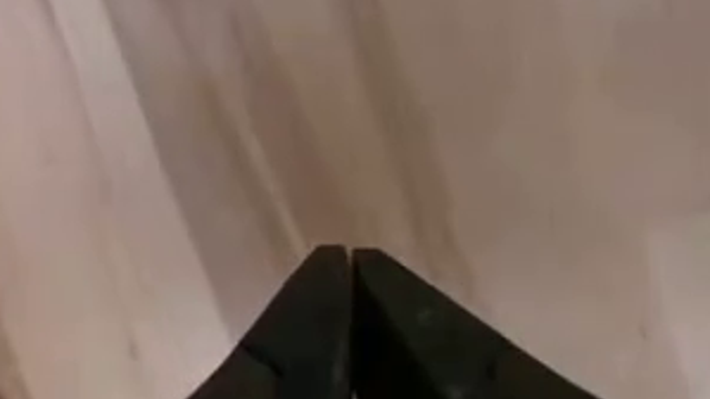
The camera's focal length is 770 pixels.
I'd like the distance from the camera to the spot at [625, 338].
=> It's about 171 millimeters away.
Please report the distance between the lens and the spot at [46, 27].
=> About 152 millimeters.
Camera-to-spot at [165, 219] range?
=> Maybe 160 millimeters.
